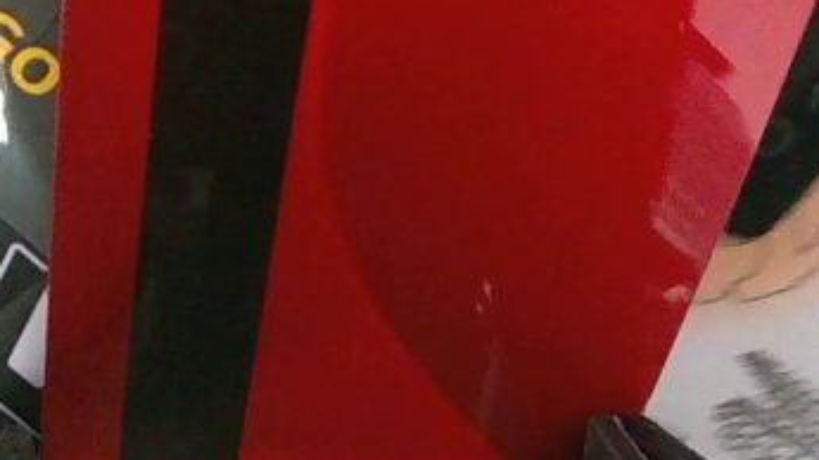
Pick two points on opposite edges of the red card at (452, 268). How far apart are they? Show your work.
Real span ≈ 5.2 cm
Endpoints: (54, 210), (686, 303)
Span in the image = √((686 - 54)² + (303 - 210)²) = 639 px
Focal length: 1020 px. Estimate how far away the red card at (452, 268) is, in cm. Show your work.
Distance = focal length × real span / span in the image = 1020 × 5.2 / 639 = 8.3 cm
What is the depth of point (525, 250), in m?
0.082
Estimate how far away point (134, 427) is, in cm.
9.4
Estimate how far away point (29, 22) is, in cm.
8.2
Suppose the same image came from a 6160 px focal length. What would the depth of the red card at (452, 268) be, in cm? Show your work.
Distance = focal length × real span / span in the image = 6160 × 5.2 / 639 = 50.1 cm
